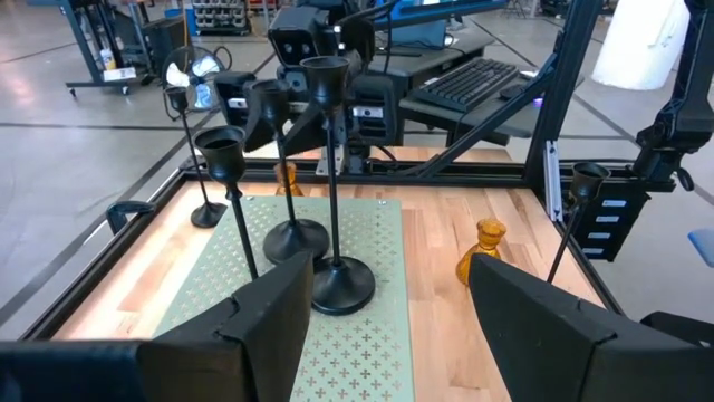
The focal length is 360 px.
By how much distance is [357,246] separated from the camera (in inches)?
23.34

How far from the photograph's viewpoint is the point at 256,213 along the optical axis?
2.118ft

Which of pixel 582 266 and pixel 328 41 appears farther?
pixel 582 266

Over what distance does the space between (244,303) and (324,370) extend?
14.99 inches

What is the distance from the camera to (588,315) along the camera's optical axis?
67mm

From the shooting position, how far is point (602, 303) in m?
0.51

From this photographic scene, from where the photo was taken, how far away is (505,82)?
104.0 centimetres

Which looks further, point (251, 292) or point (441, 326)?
point (441, 326)

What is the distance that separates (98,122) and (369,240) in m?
3.34

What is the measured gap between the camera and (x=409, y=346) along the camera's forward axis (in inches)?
17.39

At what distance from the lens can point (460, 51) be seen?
1.20 m

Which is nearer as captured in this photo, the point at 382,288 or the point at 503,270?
the point at 503,270

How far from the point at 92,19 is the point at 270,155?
149.16 inches

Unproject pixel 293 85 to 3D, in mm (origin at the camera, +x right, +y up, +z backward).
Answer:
(-69, 124, -378)

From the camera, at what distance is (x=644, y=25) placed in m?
3.20

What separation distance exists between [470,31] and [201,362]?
159.2cm

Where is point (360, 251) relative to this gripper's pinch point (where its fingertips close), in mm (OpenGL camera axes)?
(-9, -58, -473)

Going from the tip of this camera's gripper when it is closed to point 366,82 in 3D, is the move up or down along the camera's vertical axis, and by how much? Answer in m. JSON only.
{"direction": "up", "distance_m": 0.167}

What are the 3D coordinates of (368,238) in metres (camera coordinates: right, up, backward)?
(0.014, -0.058, -0.609)

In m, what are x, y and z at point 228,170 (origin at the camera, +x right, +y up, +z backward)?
(-0.085, 0.022, -0.232)

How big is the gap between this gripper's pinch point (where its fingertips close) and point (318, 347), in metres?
0.36

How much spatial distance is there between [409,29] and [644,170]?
80.8 cm

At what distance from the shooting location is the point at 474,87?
0.99 meters

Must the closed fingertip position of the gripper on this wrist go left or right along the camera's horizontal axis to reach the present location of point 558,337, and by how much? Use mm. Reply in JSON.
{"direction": "right", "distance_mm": 27}

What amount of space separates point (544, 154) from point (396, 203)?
29.7cm

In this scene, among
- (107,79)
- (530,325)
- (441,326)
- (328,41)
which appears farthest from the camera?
(107,79)

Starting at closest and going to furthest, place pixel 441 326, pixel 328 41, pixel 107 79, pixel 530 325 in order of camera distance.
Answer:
1. pixel 530 325
2. pixel 328 41
3. pixel 441 326
4. pixel 107 79
